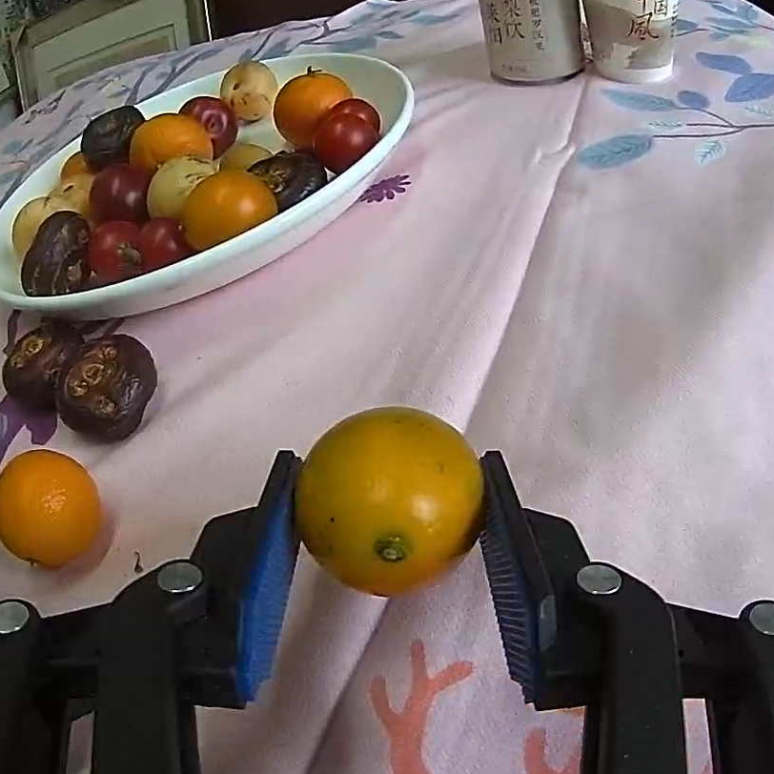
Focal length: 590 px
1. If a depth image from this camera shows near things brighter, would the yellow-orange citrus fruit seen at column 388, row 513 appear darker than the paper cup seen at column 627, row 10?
no
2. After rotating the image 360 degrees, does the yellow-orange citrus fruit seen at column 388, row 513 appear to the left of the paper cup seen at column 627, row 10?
yes
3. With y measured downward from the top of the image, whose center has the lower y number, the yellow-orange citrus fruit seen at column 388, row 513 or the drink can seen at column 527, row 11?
the drink can
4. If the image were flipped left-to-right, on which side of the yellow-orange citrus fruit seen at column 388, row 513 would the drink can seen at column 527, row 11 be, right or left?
left
